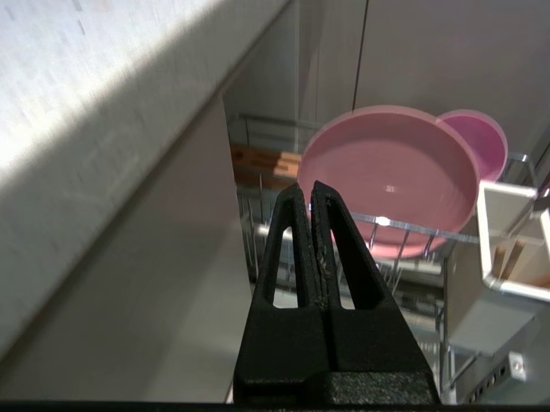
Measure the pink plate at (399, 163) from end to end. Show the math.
True size ~ 19.9 cm
Edge pixels: (308, 145), (478, 180)
Size in the image = sqrt((478 - 308)**2 + (180 - 145)**2) = 174 px
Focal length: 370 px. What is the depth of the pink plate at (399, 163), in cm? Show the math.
Depth = focal length * true size / size in the image = 370 * 19.9 / 174 = 42.3 cm
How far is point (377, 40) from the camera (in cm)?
54.7
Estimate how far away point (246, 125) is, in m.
0.653
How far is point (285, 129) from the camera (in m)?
0.643
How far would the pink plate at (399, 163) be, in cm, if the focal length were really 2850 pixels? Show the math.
Depth = focal length * true size / size in the image = 2850 * 19.9 / 174 = 325.9 cm
